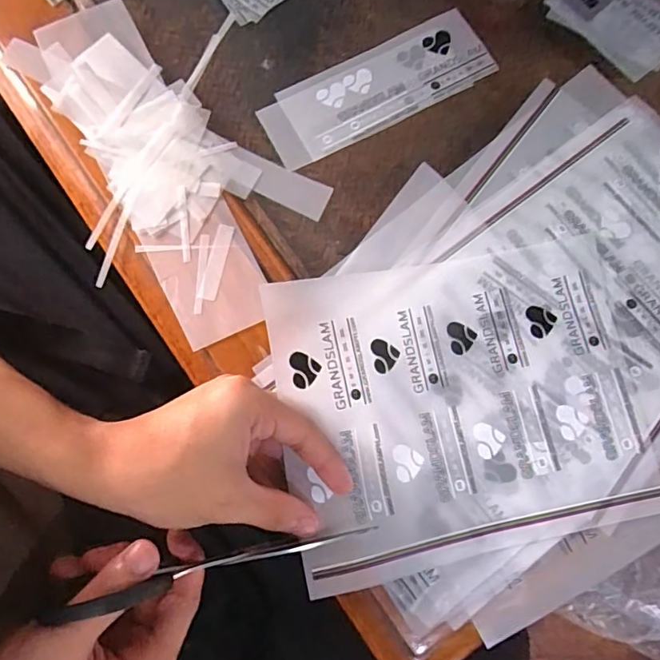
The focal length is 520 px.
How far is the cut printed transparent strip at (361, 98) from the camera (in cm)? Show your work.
Endpoints: (269, 141), (479, 38)
Physical size ≈ 17.8 cm
Size in pixels = √((479 − 269)² + (141 − 38)²) = 234 px
Depth = focal length × physical size ÷ size in pixels = 520 × 17.8 ÷ 234 = 39.6 cm
